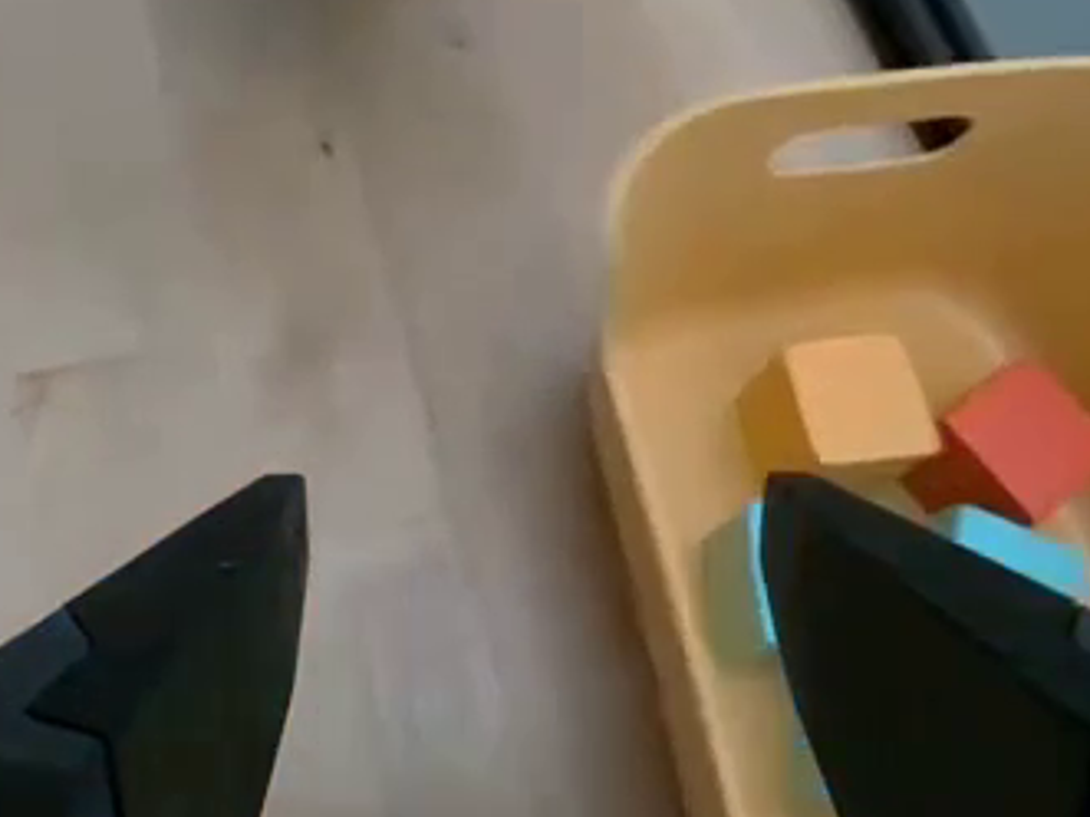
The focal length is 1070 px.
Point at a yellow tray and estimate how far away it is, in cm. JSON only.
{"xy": [1085, 172], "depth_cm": 23.8}
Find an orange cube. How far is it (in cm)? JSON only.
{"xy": [844, 403], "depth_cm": 23.5}
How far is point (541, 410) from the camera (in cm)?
26.4
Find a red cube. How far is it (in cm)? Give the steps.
Location: (1019, 439)
Edge pixels: (966, 502), (1071, 397)
Apparent span = √((1071 − 966)² + (502 − 397)²) = 148 px
Physical span ≈ 3.4 cm
Distance from the camera = focal length × physical span ÷ apparent span = 1070 × 3.4 ÷ 148 = 24.6 cm
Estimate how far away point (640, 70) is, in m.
0.310
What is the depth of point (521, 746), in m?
0.231
